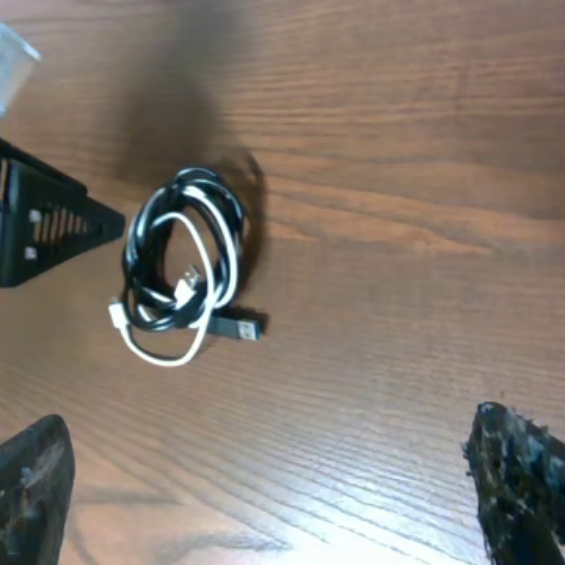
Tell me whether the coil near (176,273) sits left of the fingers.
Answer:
yes
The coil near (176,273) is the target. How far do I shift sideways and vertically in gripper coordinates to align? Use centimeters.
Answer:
left by 6.0 cm, down by 7.8 cm
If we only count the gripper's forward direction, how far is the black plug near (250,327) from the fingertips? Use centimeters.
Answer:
20.4 cm
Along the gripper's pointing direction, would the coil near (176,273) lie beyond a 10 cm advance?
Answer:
yes
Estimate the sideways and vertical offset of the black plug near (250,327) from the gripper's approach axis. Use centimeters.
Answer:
left by 0.6 cm, down by 8.7 cm
